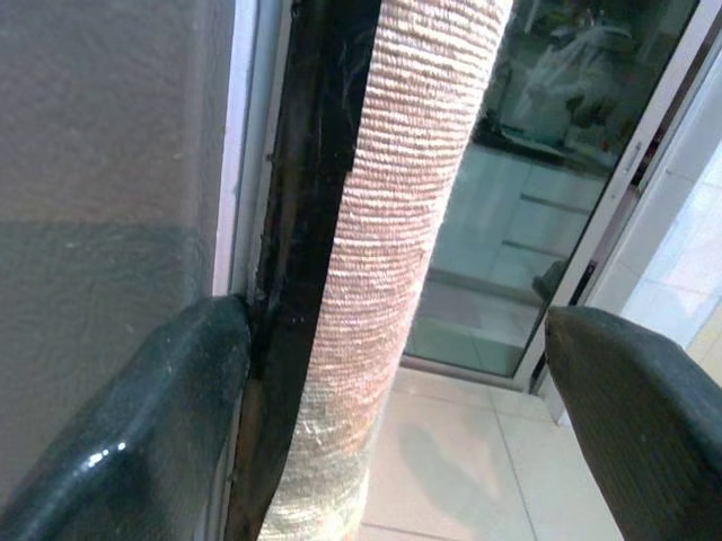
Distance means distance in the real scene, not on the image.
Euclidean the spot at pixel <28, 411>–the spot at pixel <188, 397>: 6.6 cm
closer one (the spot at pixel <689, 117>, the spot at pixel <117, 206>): the spot at pixel <117, 206>
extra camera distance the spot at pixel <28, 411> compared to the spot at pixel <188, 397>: 3.8 cm
